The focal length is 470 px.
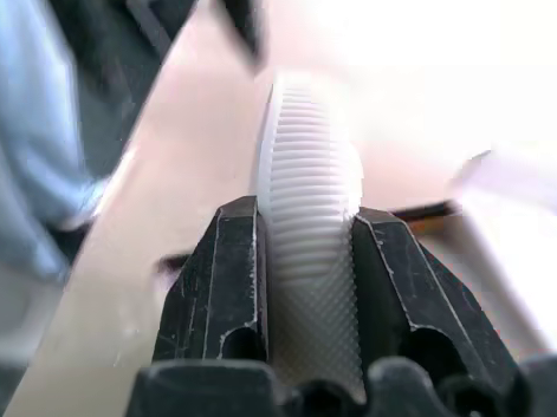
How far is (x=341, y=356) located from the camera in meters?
0.078

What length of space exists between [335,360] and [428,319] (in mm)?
21

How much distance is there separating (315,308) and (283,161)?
29 millimetres

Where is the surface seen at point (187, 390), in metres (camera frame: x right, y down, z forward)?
(-0.011, 0.022, 0.056)

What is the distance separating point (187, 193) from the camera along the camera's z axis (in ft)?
0.881

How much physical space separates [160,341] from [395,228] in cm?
4.2

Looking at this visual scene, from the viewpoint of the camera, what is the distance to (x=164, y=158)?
0.285 m

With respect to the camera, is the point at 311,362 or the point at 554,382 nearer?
the point at 554,382

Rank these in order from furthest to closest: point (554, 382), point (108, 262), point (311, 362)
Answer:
point (108, 262) > point (311, 362) > point (554, 382)

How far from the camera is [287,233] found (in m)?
0.085

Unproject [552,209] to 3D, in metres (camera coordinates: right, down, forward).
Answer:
(0.143, 0.001, 0.244)

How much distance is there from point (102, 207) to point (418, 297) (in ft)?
0.767

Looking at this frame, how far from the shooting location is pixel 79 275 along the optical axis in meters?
0.240

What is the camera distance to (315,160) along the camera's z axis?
92mm

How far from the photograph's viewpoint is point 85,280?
0.781ft

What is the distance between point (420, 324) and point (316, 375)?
0.078ft

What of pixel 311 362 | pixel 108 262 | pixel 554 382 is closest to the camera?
pixel 554 382

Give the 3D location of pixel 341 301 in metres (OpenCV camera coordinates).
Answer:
(0.011, 0.016, 0.081)

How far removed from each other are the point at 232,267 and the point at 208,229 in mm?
12

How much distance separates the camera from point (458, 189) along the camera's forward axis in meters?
0.247

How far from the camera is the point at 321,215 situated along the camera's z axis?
0.087 metres

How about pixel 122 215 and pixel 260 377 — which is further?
pixel 122 215
